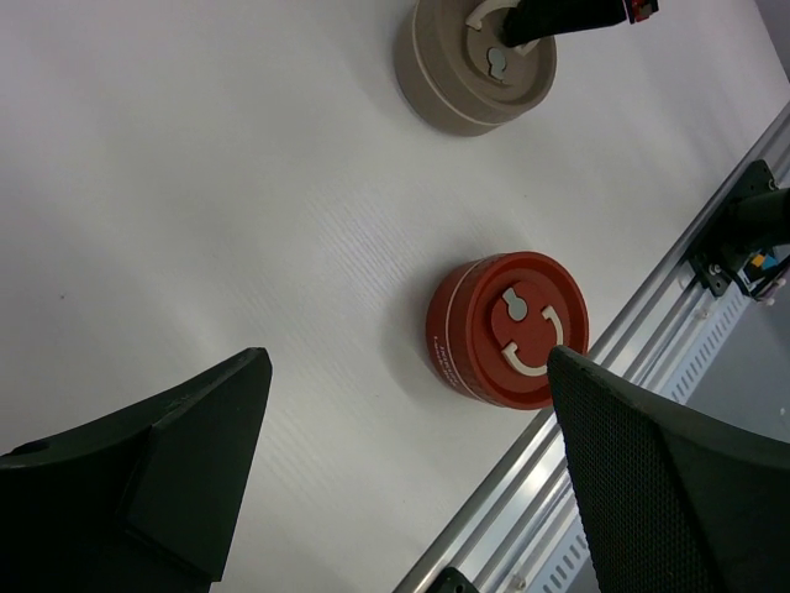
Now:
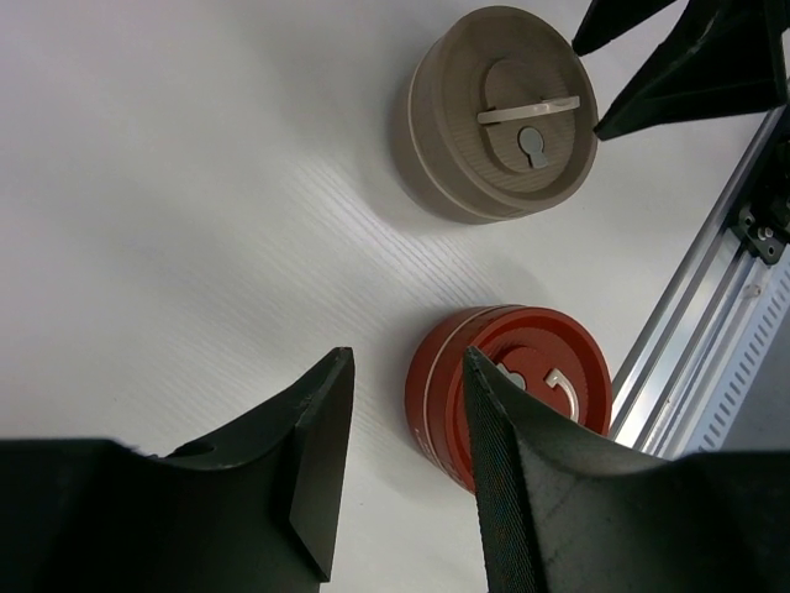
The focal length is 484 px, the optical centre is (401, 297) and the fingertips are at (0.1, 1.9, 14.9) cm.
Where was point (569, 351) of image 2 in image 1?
[556, 291]
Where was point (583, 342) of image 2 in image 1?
[567, 284]
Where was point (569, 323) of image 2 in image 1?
[556, 266]
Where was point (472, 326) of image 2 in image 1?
[479, 268]
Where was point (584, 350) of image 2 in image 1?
[568, 290]
